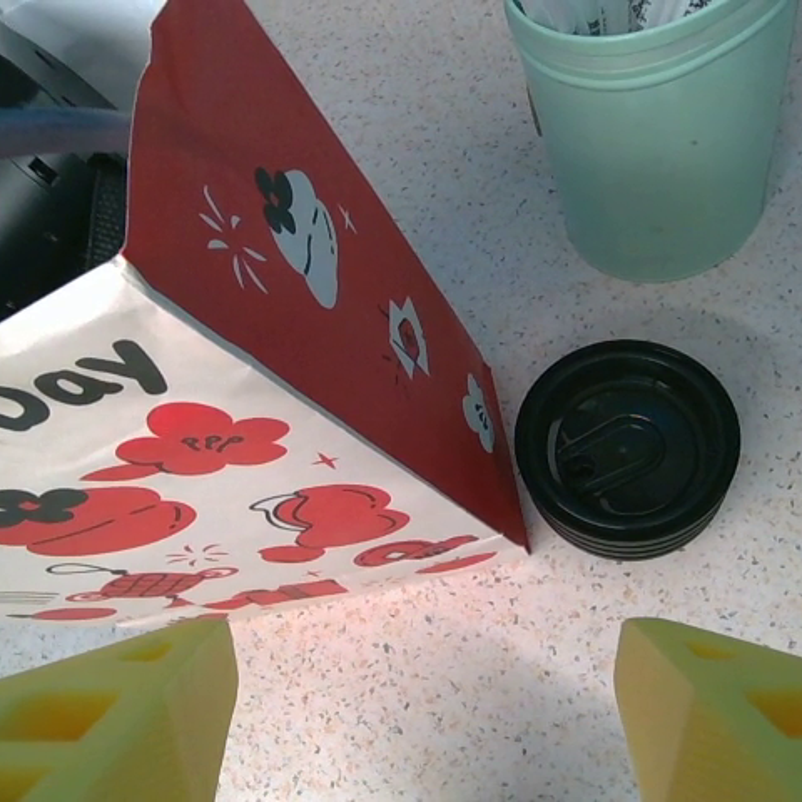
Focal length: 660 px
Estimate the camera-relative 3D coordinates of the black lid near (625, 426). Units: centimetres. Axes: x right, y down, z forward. 9.3, 0.8, 28.9
